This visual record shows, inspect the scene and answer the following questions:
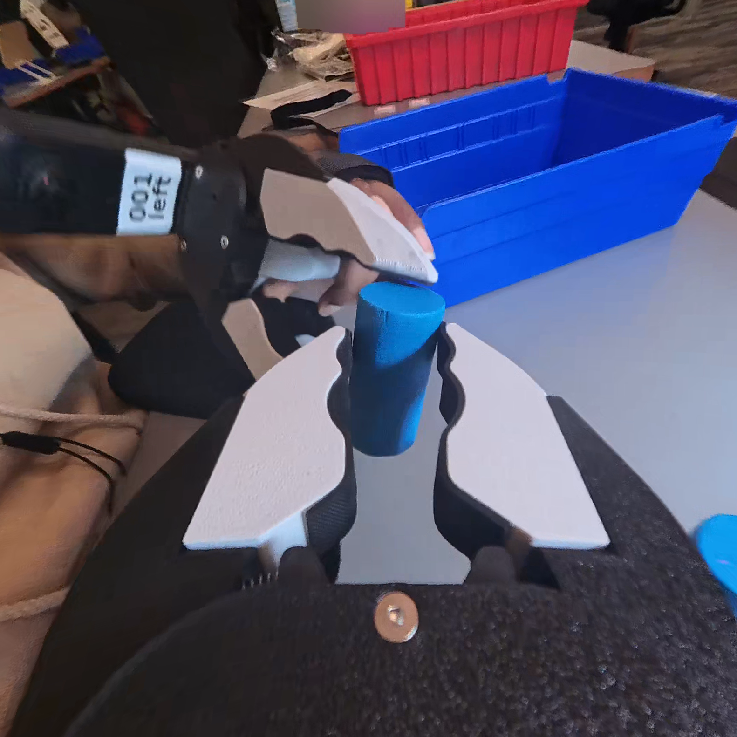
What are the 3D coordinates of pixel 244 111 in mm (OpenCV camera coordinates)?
(-341, -724, 1053)

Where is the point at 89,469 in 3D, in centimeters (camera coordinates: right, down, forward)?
(-16.1, 5.8, 23.5)

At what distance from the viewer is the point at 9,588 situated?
179mm

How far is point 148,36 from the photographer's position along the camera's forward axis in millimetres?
918

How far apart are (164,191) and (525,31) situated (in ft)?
2.468

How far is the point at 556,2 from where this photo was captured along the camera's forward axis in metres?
0.575

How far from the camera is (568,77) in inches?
15.72

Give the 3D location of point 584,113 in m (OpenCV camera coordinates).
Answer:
(0.246, -0.289, 0.395)

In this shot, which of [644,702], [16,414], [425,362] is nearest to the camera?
[644,702]

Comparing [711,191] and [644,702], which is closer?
[644,702]

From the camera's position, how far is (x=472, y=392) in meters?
0.093

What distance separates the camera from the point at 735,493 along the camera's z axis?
0.187m

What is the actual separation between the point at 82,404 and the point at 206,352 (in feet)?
0.277

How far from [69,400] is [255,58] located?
4.285 feet

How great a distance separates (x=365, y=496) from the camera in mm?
228

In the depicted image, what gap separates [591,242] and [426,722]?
1.217 feet

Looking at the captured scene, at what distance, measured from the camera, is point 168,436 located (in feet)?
0.941

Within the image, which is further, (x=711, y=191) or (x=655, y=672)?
(x=711, y=191)

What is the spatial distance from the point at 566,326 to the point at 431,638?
28.8 cm

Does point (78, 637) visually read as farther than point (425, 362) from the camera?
No

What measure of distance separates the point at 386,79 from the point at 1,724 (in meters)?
0.849

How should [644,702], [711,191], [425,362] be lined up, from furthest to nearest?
1. [711,191]
2. [425,362]
3. [644,702]

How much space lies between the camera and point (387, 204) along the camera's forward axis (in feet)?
0.589
